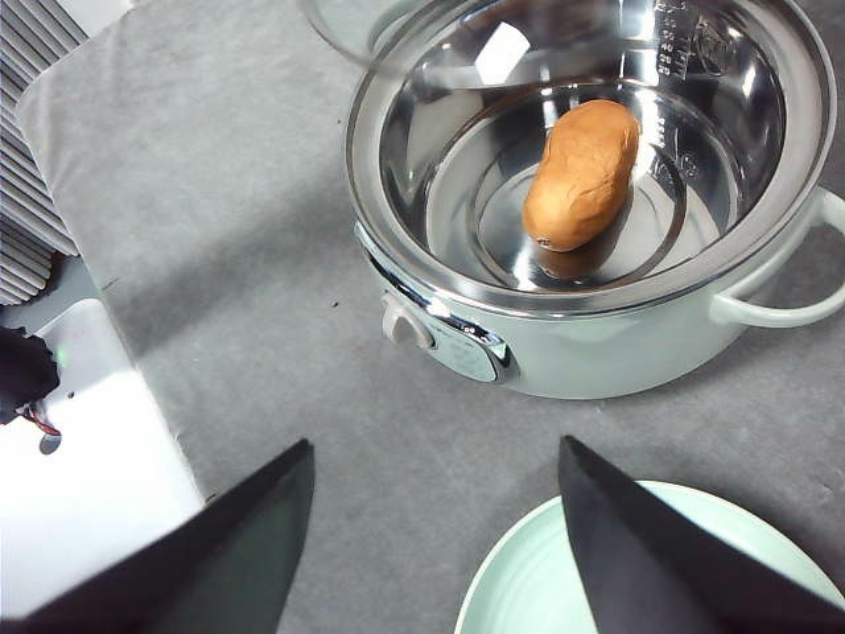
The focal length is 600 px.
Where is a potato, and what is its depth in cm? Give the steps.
Pixel: (581, 173)
Edge pixels: (557, 252), (610, 101)
Apparent span = √((610 − 557)² + (252 − 101)²) = 160 px
Real span ≈ 9.0 cm
Distance = focal length × real span ÷ apparent span = 600 × 9.0 ÷ 160 = 33.8 cm
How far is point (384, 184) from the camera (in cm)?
33.3
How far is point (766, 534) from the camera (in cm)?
30.0
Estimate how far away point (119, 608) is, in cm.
6.8
